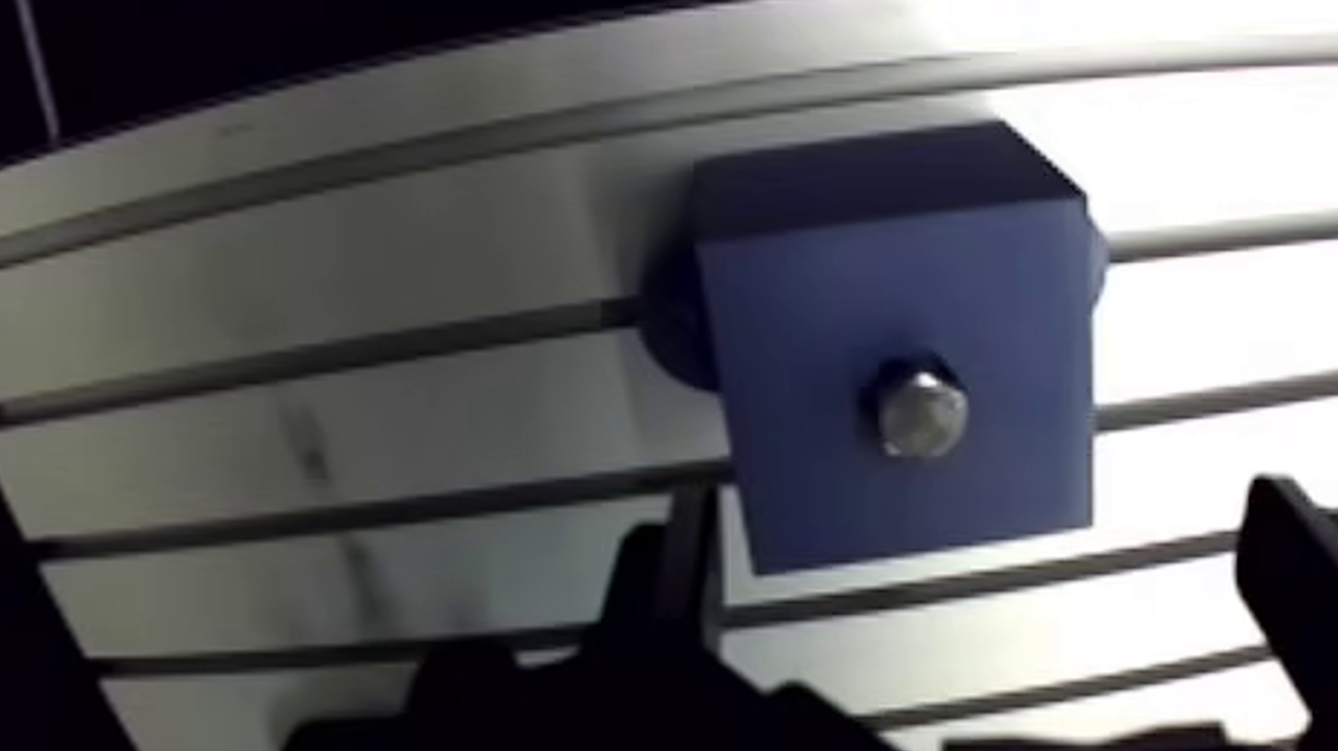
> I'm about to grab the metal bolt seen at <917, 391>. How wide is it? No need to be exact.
Roughly 2 centimetres.
